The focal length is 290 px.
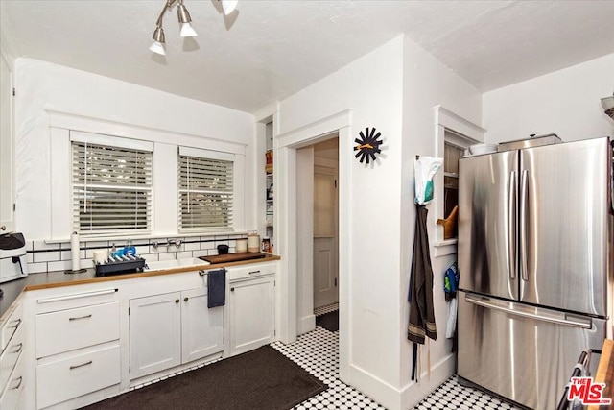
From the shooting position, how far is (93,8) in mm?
1729

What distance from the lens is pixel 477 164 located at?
2307 mm

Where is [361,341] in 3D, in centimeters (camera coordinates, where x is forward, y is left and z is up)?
(232, -43, -109)

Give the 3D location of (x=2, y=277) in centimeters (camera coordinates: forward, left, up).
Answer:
(201, 212, -51)

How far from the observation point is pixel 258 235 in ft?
11.8

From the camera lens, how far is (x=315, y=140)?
2850 millimetres

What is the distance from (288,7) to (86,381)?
2936 millimetres

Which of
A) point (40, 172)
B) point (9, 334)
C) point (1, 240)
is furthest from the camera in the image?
point (40, 172)

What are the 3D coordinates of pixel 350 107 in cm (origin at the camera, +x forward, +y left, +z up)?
(239, -36, 81)

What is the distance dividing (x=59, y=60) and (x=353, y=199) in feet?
8.74

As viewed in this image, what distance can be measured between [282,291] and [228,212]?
3.72ft

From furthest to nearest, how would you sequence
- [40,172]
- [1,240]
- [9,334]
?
[40,172] → [1,240] → [9,334]

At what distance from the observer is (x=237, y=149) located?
138 inches

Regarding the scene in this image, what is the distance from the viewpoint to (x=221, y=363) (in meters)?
2.71

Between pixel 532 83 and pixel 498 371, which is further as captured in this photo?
pixel 532 83

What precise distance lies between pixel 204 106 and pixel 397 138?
2.24 m

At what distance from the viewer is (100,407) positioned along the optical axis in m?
2.11

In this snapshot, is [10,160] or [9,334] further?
[10,160]

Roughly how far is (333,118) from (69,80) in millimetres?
2302

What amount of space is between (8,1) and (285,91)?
198cm

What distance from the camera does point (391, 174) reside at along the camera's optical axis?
209 centimetres

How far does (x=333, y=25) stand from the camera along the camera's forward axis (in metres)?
1.90

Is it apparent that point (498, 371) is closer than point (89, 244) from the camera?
Yes
